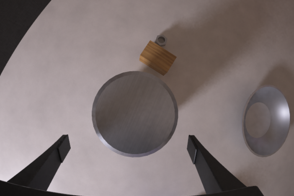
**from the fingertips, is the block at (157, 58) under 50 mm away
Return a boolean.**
false

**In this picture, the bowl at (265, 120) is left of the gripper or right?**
right

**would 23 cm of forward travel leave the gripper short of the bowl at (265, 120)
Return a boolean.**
false

